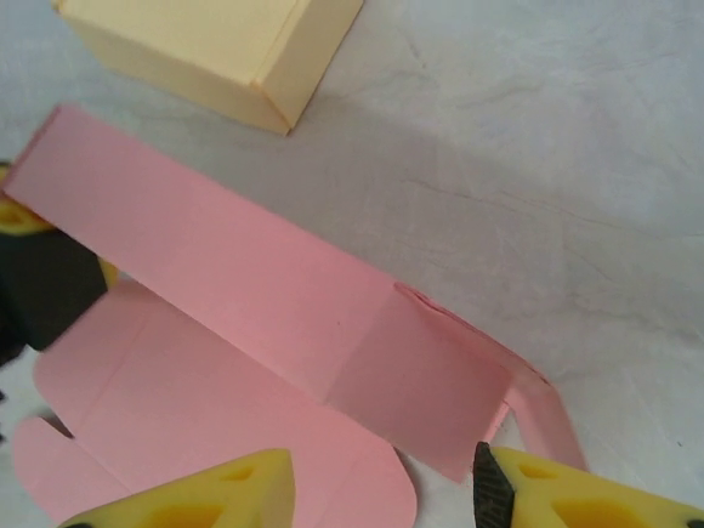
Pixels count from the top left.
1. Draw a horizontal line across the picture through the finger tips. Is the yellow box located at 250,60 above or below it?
Above
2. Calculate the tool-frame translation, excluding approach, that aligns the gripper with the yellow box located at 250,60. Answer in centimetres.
6.4 to the left, 7.2 up
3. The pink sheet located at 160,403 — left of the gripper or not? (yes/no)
Yes
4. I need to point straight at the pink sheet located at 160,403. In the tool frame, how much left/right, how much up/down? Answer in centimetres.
11.8 to the left, 9.3 down
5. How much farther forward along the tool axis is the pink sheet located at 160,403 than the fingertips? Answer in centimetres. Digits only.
13.4
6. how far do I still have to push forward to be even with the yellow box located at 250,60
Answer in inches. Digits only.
7.4
